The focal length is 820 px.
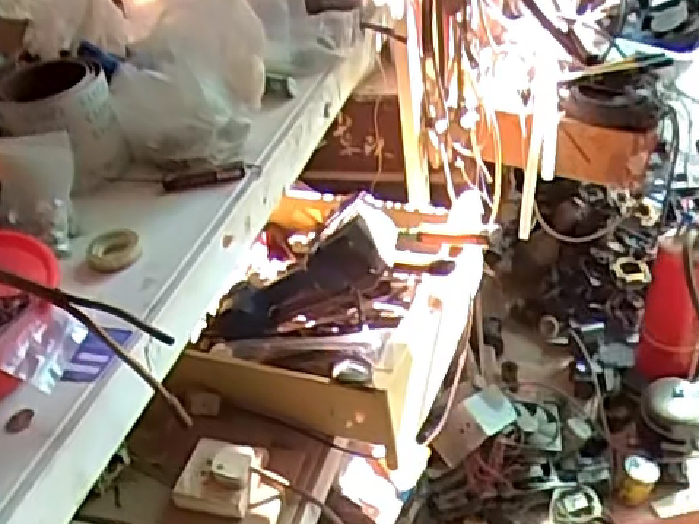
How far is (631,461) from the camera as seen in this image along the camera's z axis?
5.074ft

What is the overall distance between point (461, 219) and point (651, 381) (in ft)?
2.582

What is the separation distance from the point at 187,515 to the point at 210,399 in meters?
0.165

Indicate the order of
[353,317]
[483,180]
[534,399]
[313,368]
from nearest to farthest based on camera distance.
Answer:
[313,368], [353,317], [483,180], [534,399]

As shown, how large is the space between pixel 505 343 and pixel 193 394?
1.007 m

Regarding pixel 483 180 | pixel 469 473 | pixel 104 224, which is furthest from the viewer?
pixel 469 473

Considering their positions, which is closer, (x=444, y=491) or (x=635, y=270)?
(x=444, y=491)

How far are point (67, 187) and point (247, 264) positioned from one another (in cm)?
56.1

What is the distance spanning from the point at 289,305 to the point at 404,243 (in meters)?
0.188

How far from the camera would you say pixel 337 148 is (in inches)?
57.66

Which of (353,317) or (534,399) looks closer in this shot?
(353,317)

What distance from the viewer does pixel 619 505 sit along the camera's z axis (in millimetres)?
1576

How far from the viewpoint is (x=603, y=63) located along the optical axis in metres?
1.427

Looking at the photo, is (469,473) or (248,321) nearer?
(248,321)

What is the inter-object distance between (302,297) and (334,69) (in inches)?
13.25

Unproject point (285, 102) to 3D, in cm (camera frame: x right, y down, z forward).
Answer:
(-6.6, -16.4, 84.8)

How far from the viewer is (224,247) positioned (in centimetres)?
71.7

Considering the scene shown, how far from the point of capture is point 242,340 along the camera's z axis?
41.45 inches

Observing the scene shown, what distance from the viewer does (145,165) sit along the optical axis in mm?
809

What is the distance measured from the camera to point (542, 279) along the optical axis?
6.640 feet

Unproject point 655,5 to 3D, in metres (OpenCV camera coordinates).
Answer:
(0.565, -0.474, 1.505)

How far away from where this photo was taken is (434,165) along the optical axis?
1.351m

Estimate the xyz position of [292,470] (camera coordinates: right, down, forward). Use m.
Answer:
(-0.070, 0.258, 1.013)
